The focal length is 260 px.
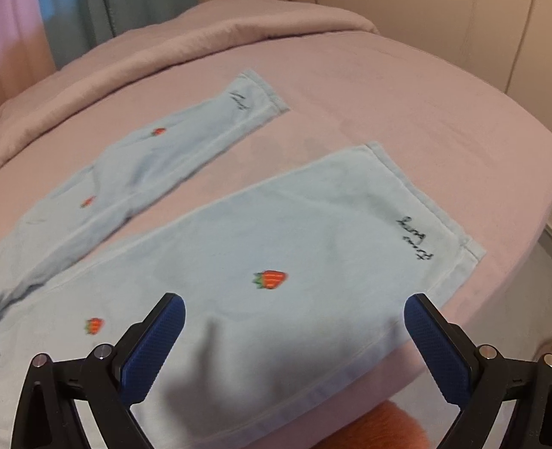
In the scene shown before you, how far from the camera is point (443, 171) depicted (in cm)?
21.0

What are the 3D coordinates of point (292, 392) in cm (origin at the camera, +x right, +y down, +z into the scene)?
(0.7, 9.0, 12.1)

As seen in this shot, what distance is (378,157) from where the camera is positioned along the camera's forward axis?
202 millimetres

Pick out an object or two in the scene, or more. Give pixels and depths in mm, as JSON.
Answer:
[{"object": "pink duvet", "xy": [167, 50], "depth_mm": 490}, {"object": "orange fuzzy rug", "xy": [361, 441], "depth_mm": 110}]

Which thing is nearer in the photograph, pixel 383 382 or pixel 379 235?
pixel 383 382

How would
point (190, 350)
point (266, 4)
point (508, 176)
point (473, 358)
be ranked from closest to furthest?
1. point (473, 358)
2. point (190, 350)
3. point (508, 176)
4. point (266, 4)

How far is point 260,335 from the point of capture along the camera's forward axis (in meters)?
0.142

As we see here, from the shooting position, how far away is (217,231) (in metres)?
0.192

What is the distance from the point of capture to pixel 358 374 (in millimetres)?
126

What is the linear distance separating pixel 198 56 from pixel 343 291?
635mm

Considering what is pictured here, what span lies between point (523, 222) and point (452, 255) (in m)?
0.113

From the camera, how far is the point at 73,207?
0.739ft

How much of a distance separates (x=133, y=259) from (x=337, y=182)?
17.1 centimetres

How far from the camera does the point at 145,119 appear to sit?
0.355m

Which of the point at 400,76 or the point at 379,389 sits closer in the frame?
the point at 379,389

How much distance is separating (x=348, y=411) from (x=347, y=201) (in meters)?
0.140

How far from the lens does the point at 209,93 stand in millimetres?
374

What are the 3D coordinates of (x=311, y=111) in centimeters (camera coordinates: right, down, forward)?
(4.1, -13.4, 29.4)
